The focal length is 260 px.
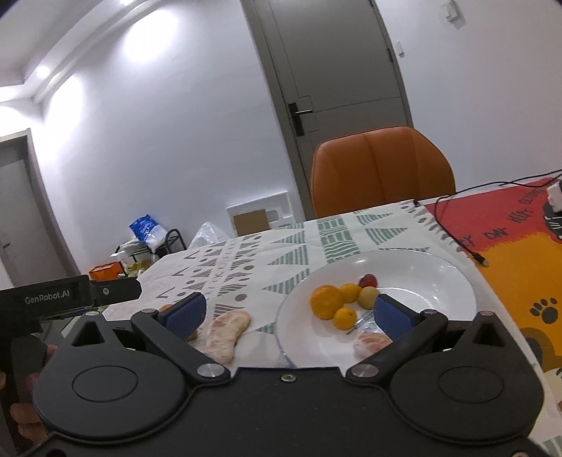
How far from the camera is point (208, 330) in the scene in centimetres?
30.1

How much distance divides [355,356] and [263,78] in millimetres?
1708

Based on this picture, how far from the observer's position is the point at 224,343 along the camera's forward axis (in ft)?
0.921

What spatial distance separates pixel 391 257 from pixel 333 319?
0.107 meters

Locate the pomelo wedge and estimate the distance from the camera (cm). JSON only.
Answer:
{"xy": [226, 331], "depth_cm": 29.8}

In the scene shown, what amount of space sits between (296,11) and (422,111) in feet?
3.475

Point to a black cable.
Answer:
(479,258)

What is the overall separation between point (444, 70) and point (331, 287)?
3.974 ft

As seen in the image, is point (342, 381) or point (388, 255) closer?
point (342, 381)

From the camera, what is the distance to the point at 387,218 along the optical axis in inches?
19.08

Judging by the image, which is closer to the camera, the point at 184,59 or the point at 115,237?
the point at 184,59

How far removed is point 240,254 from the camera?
52.4 cm

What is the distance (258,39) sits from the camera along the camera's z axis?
138.4 centimetres

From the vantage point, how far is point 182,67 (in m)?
1.476

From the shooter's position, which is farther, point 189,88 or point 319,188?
point 189,88

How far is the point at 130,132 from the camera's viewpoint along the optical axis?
5.479ft

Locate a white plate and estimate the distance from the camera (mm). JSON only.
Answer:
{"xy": [422, 273], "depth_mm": 274}

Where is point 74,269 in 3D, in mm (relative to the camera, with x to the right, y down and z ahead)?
(-2158, 376, 1965)

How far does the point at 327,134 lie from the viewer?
1.605 metres

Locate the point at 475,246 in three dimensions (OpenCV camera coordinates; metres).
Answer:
(0.283, 0.022, 0.323)
